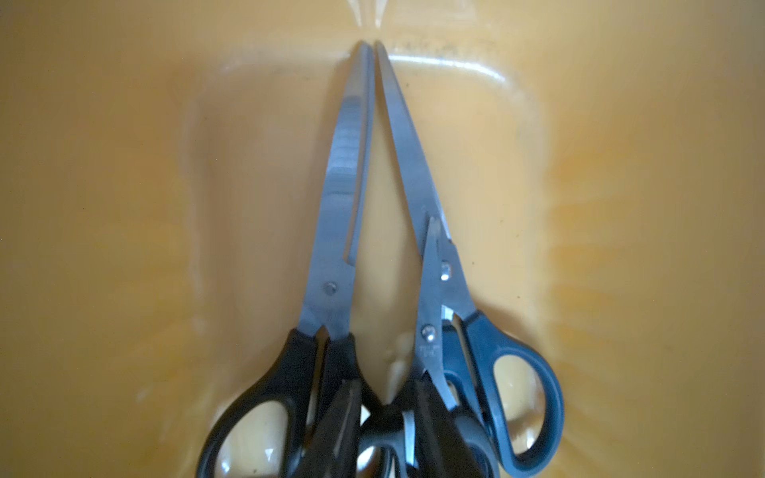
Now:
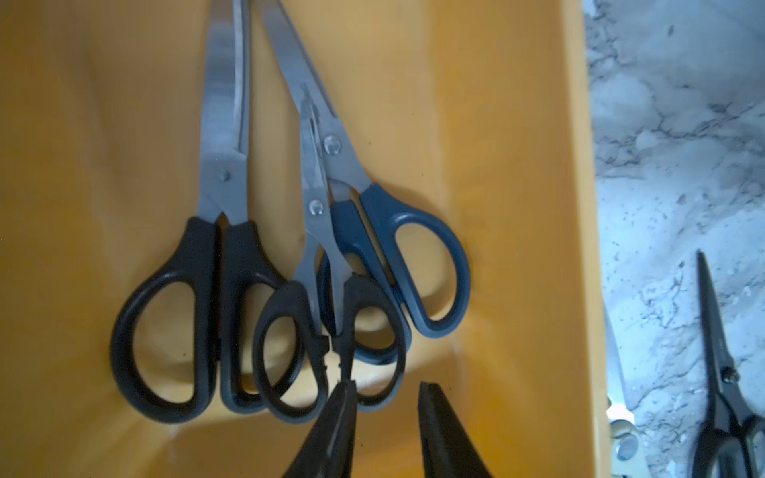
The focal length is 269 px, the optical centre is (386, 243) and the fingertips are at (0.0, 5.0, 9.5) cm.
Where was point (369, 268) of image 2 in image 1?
[464, 396]
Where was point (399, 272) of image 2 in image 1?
[494, 406]
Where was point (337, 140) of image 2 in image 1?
[451, 266]
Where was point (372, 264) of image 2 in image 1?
[468, 392]
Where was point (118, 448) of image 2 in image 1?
out of view
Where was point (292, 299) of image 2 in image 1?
[390, 432]
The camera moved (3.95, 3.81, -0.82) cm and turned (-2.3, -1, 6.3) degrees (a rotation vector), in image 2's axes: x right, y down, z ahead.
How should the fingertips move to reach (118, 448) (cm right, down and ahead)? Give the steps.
Same point in image 1: out of view, so can't triangulate
Depth by eye: about 9.9 cm
Right of the camera: about -9.9 cm
Down from the camera: about 7.1 cm
Offset = (right, down, depth) - fingertips = (-9.9, 7.1, 9.9) - (0.0, 5.0, 9.5) = (-9.9, 2.1, 0.4) cm
Between the fingers? no
